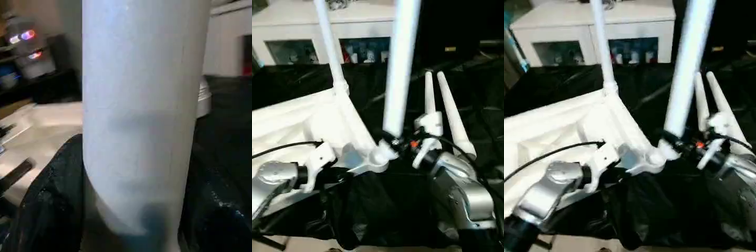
**Is the leg seen at (140, 116) out past 2.5 cm from the camera? Write 1 for yes and 0 for no.**
1

**If you stretched a string from the leg seen at (140, 116) straight to point (188, 209), how long would it be? No need to be exact.**
A straight line from the leg seen at (140, 116) to point (188, 209) would be 4 cm long.

**How far is point (140, 180) from point (156, 59)? No need to be exact.**
Measured point to point, point (140, 180) and point (156, 59) are 4 cm apart.

**Measure point (193, 80) to point (230, 192), straight line. No need to be exact.**
As the crow flies, point (193, 80) to point (230, 192) is 4 cm.

